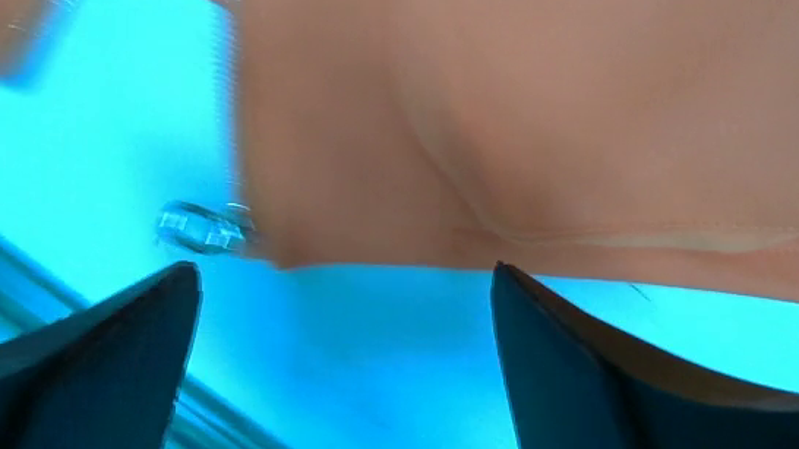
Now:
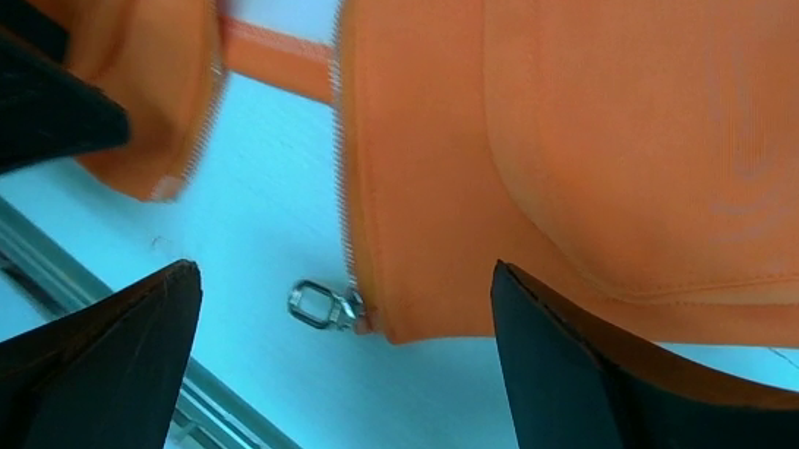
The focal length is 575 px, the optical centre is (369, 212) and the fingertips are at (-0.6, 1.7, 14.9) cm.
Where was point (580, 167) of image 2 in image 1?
[484, 110]
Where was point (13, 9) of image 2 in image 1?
out of view
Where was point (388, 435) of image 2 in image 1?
[272, 354]
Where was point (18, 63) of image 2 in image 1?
out of view
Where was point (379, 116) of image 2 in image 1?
[277, 32]
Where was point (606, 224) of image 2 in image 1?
[503, 168]
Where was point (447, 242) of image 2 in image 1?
[343, 172]
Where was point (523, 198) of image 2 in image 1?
[425, 136]
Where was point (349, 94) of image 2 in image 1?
[245, 2]
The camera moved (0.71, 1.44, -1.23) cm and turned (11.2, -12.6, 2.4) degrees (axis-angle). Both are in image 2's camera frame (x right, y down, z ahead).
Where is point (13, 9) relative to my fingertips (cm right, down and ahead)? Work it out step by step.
In image 1: out of view, so can't triangulate
Depth by eye ≈ 25.1 cm
Right of the camera ≈ -15.7 cm
Down from the camera ≈ -9.0 cm
Offset = (right, down, depth) - fingertips = (-15.7, -9.0, 25.1) - (-0.6, 1.7, 14.9) = (-15.1, -10.7, 10.2) cm
Between the fingers? no
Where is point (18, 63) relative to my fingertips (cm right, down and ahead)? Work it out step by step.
In image 1: out of view, so can't triangulate
Depth by eye ≈ 18.1 cm
Right of the camera ≈ -11.2 cm
Down from the camera ≈ -4.7 cm
Offset = (right, down, depth) - fingertips = (-11.2, -4.7, 18.1) - (-0.6, 1.7, 14.9) = (-10.6, -6.4, 3.2) cm
Between the fingers? no
